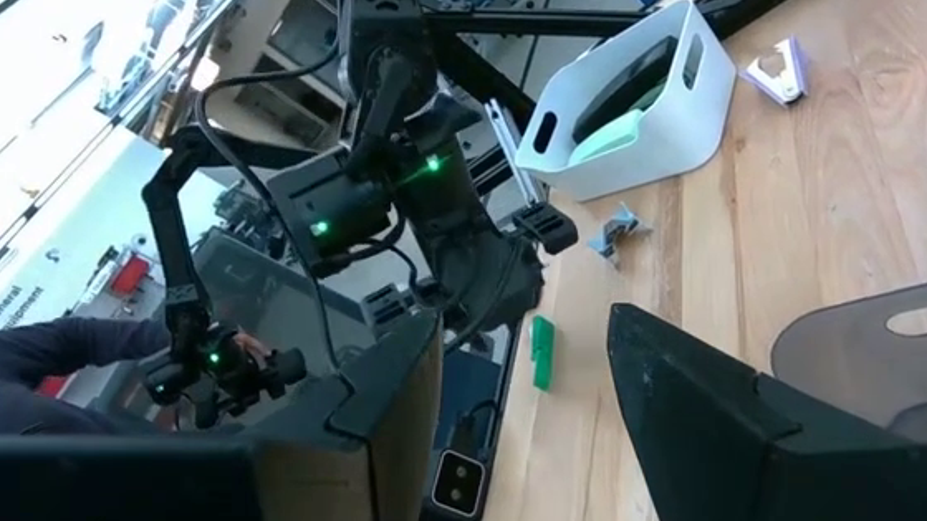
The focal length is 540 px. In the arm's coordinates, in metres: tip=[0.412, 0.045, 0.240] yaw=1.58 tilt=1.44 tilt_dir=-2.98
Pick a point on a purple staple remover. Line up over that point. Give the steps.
Purple staple remover: at (785, 88)
Where the gripper would land: below the picture
Gap right in the picture ≈ 0.117 m
Gap up in the picture ≈ 0.324 m
Picture right, in the arm's axes = (cos(yaw), sin(yaw)) = (cos(1.58), sin(1.58)) = (-0.009, 1.000)
Picture up, in the arm's axes = (-sin(yaw), cos(yaw)) = (-1.000, -0.009)
Move = gap right × picture right + gap up × picture up = 0.117 × (-0.009, 1.000) + 0.324 × (-1.000, -0.009) = (-0.325, 0.114) m
Goal = tip + move = (0.412, 0.045) + (-0.325, 0.114) = (0.087, 0.159) m
Length of the move = √((-0.325)² + 0.114²) = 0.344 m
Lined up before the move (within 0.02 m)? 0.344 ≥ 0.02, so no
